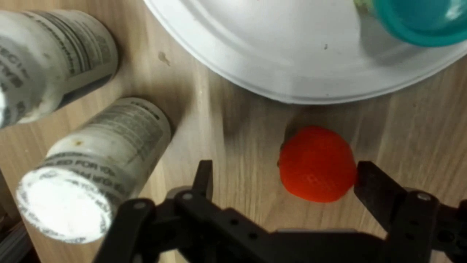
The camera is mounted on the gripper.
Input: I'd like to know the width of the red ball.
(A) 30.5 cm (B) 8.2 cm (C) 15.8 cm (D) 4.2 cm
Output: (D)
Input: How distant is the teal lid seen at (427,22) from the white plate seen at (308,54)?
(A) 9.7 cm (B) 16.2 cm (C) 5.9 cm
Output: (C)
